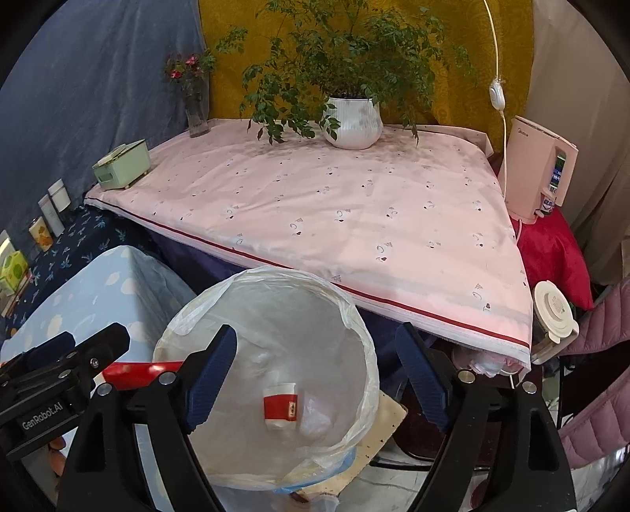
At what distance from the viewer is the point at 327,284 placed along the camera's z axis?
10.66 inches

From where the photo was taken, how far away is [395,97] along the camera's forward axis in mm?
390

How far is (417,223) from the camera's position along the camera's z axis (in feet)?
1.12

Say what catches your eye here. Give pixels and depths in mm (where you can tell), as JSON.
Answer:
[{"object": "pink water dispenser", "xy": [540, 173]}, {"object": "red-and-white paper cup", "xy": [280, 408], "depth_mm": 347}]

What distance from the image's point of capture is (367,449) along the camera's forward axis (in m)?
0.34

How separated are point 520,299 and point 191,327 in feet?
1.35

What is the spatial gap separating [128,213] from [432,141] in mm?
852

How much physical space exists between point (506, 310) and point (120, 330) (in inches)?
13.83

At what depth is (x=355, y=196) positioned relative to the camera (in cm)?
39.7

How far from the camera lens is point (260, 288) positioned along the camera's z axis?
0.31 meters

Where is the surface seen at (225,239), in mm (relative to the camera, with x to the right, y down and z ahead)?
(-131, -36, 333)

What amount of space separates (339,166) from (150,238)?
74.4 cm

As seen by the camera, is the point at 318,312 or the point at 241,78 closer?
the point at 318,312

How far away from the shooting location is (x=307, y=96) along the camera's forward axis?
52.6cm

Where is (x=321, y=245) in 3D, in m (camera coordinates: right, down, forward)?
(0.006, -0.025, 0.311)

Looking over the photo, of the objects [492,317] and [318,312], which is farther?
[318,312]

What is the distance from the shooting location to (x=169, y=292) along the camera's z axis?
0.53 metres

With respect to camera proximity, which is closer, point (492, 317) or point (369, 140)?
point (492, 317)
